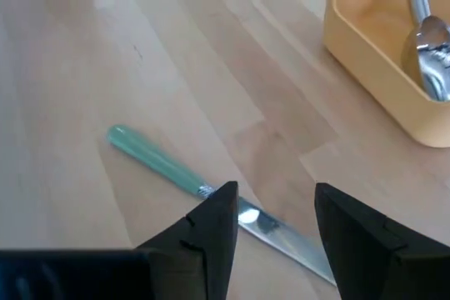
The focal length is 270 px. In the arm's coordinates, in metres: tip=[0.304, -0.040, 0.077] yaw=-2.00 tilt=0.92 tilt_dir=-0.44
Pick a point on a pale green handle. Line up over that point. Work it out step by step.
Pale green handle: at (157, 161)
Spot straight below the gripper: (266, 248)
Gap right in the image ≈ -0.088 m
Gap up in the image ≈ 0.064 m
Image right, in the arm's axes = (cos(yaw), sin(yaw)) = (cos(-2.00), sin(-2.00)) = (-0.416, -0.909)
Image up, in the arm's axes = (-sin(yaw), cos(yaw)) = (0.909, -0.416)
Move = gap right × image right + gap up × image up = -0.088 × (-0.416, -0.909) + 0.064 × (0.909, -0.416) = (0.095, 0.053) m
New position = tip + move = (0.304, -0.040) + (0.095, 0.053) = (0.399, 0.013) m
Length of the move = √(0.095² + 0.053²) = 0.109 m
Lined up before moving (within 0.02 m)? 0.109 ≥ 0.02, so no
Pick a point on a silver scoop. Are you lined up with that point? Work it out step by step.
Silver scoop: at (435, 53)
Spot straight below the gripper: (266, 248)
Gap right in the image ≈ 0.157 m
Gap up in the image ≈ 0.164 m
Image right, in the arm's axes = (cos(yaw), sin(yaw)) = (cos(-2.00), sin(-2.00)) = (-0.416, -0.909)
Image up, in the arm's axes = (-sin(yaw), cos(yaw)) = (0.909, -0.416)
Move = gap right × image right + gap up × image up = 0.157 × (-0.416, -0.909) + 0.164 × (0.909, -0.416) = (0.084, -0.211) m
New position = tip + move = (0.304, -0.040) + (0.084, -0.211) = (0.388, -0.251) m
Length of the move = √(0.084² + (-0.211)²) = 0.227 m
Lined up (within 0.02 m)? 0.227 ≥ 0.02, so no
